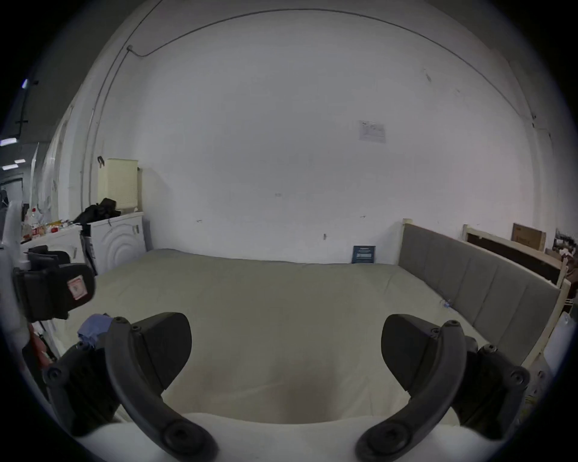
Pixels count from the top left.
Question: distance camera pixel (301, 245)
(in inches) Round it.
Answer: 48 inches.

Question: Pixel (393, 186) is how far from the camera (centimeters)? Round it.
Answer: 109 centimeters.

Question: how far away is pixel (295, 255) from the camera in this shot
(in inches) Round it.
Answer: 49 inches.

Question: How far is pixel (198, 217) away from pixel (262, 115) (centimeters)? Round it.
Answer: 92 centimeters.

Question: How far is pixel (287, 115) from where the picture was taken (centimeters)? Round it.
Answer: 105 centimeters.

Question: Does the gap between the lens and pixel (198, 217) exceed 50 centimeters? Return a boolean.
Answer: True

